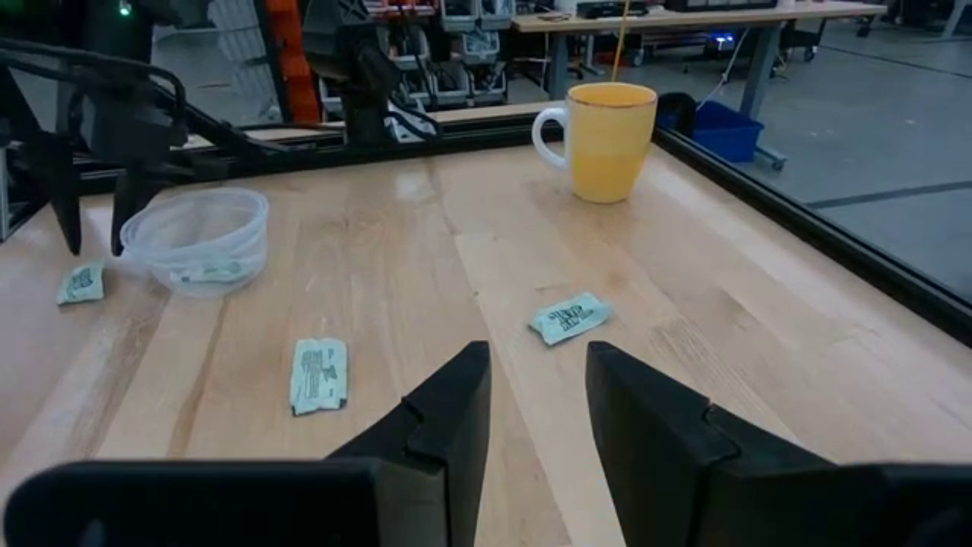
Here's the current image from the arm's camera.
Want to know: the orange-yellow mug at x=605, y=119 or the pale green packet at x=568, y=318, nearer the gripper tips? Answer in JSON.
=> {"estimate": "pale green packet"}
